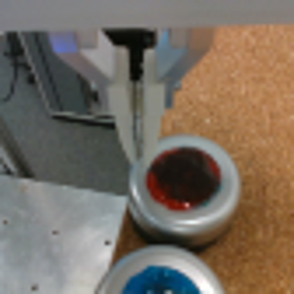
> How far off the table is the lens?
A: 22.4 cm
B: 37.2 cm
A
